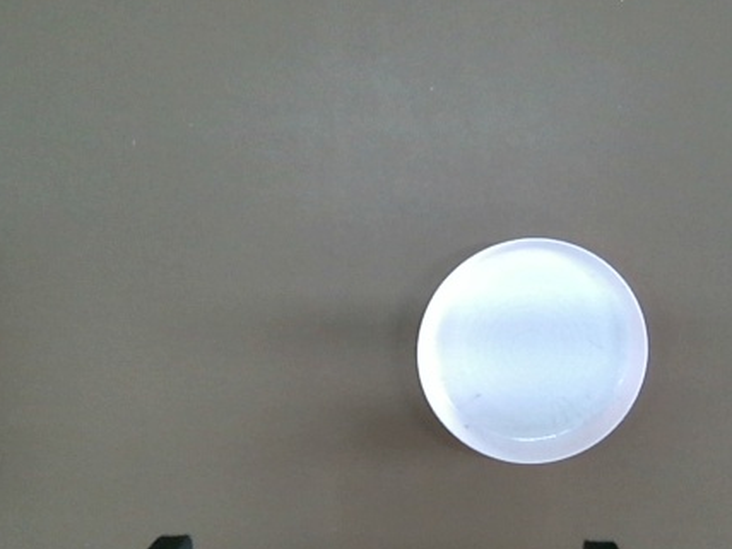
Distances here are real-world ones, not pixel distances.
Prompt: What's the straight distance from the spot at pixel [378, 454] over to the spot at pixel [137, 336]?
Response: 22.5 cm.

Prompt: What's the z-distance of the spot at pixel [604, 228] from the camera?
Response: 52.2 cm.

Prompt: what depth is the spot at pixel [378, 454] at
Response: 56.0 cm.

Prompt: depth from camera for the spot at pixel [322, 62]
Response: 53.5 cm.

